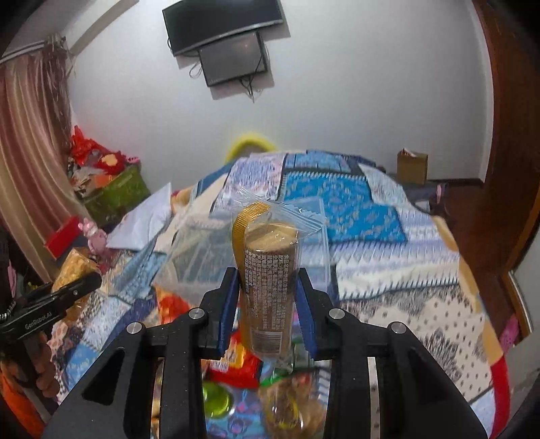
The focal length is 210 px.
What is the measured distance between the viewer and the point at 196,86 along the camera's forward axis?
112.2 cm

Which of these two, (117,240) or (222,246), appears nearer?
(222,246)

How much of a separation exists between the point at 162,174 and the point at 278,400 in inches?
69.39

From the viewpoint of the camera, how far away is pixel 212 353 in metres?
0.062

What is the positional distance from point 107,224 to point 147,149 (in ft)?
2.302

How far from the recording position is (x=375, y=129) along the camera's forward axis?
115.0cm

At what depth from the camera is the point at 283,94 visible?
3.653 feet

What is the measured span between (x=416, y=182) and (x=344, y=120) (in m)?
0.609

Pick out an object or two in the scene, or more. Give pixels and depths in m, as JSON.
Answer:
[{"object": "sleeve", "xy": [268, 280], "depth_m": 0.105}]

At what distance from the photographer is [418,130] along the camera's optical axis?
106.9 cm

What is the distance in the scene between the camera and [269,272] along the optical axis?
0.103 metres

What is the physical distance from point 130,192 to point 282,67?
1.433 metres

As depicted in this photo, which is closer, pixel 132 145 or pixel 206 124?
pixel 206 124

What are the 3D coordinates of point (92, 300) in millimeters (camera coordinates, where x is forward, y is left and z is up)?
(545, 640, -284)

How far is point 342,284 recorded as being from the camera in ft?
0.908

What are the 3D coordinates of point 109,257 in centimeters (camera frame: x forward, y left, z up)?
(79.1, 73.8, -15.8)

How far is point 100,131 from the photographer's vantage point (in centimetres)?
132.8

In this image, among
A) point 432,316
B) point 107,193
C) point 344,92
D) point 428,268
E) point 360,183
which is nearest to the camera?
point 432,316
